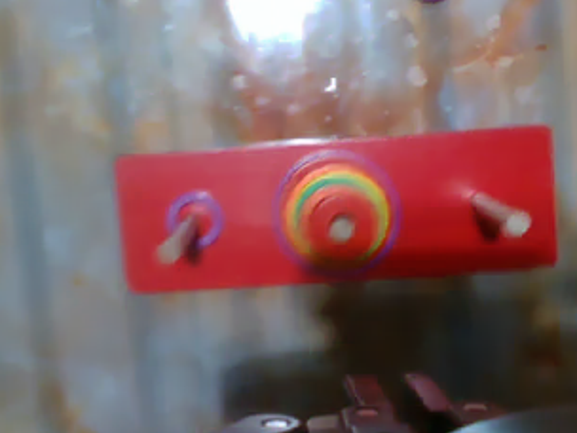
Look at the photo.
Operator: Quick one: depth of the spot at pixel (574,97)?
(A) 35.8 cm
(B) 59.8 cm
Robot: A
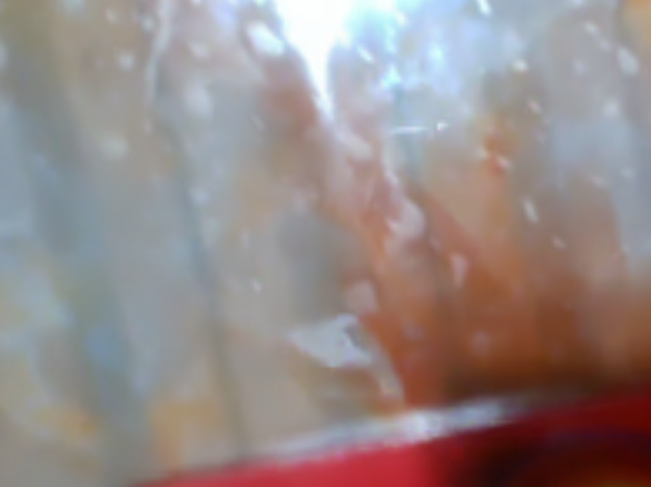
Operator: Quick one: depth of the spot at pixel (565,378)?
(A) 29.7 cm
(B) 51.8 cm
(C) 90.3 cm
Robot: A
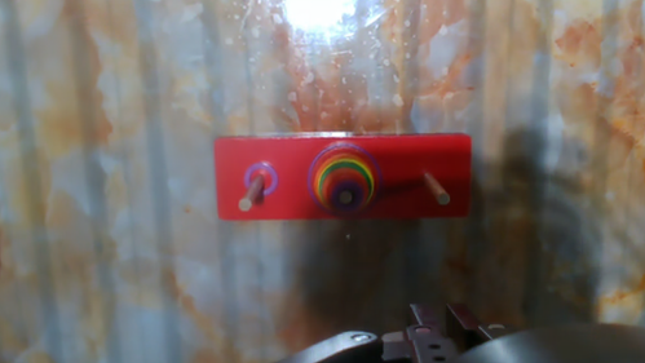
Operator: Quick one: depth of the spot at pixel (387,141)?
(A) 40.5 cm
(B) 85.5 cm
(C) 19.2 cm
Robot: A
